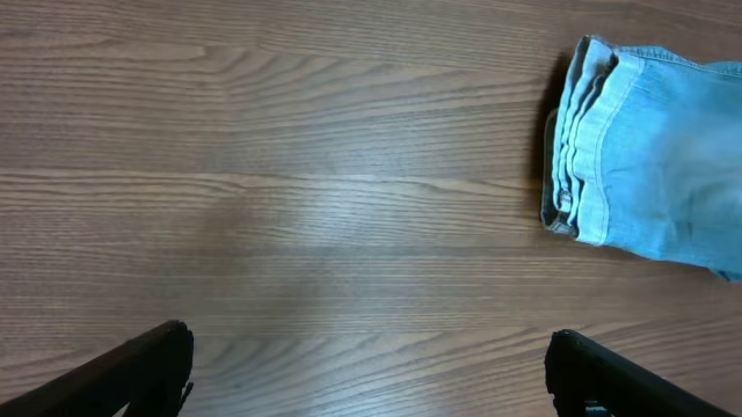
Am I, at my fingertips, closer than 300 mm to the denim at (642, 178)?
No
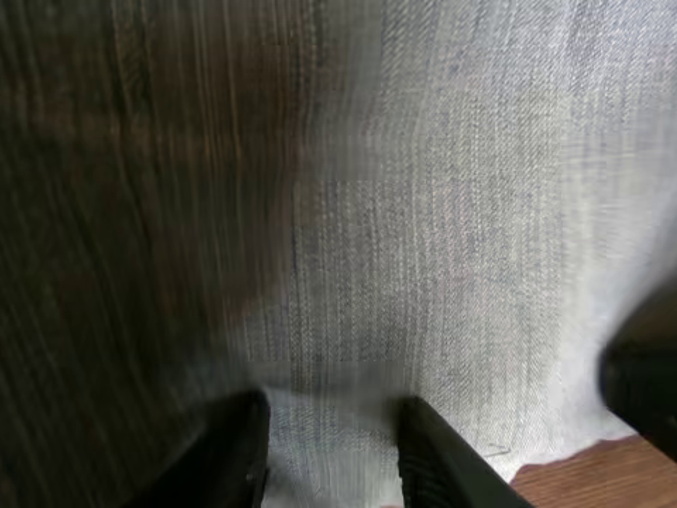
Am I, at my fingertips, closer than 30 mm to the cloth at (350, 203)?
No
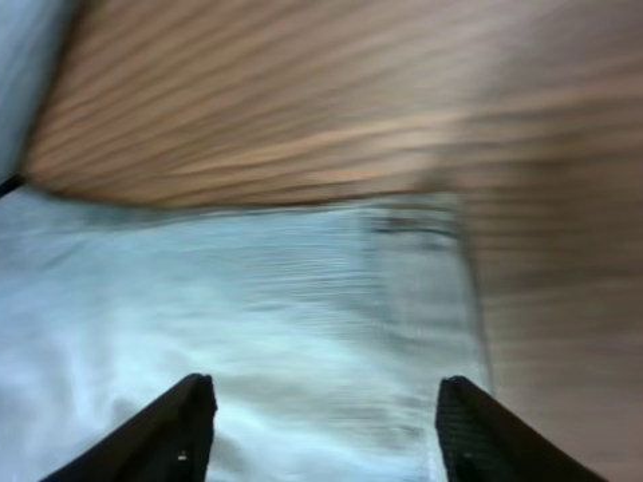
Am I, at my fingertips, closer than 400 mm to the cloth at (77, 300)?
Yes
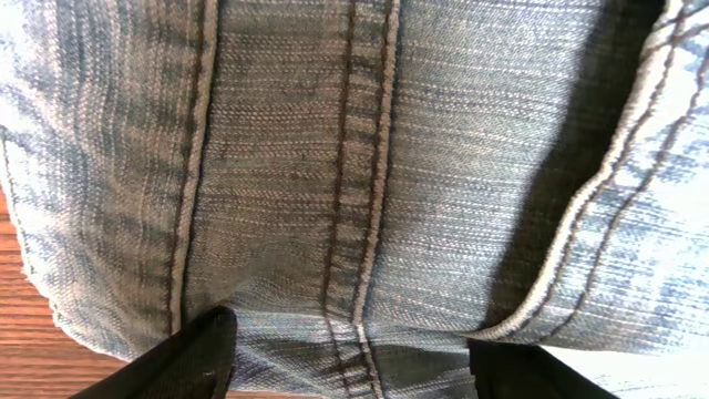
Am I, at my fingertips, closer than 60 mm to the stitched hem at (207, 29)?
No
